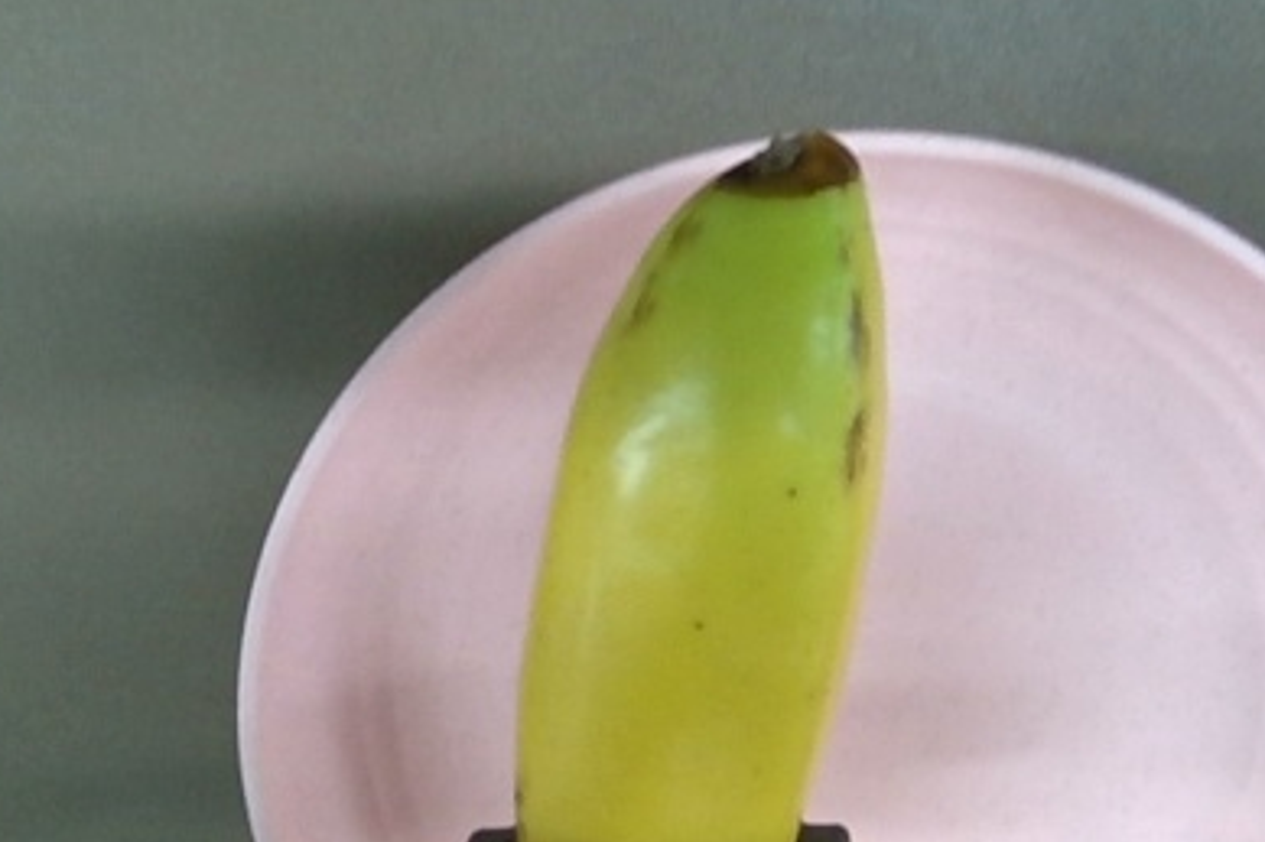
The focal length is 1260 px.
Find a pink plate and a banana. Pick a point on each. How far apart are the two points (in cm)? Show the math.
Pink plate: at (1162, 749), depth ≈ 21.5 cm
Banana: at (713, 512), depth ≈ 12.5 cm
Difference in the image plane ≈ 8.8 cm
Depth difference = 21.5 − 12.5 = 9.0 cm
Distance = √(difference in the image plane² + depth difference²) = √(8.8² + 9.0²) = 12.6 cm
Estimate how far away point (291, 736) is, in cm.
20.6
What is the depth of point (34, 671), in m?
0.226
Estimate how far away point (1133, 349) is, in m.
0.193
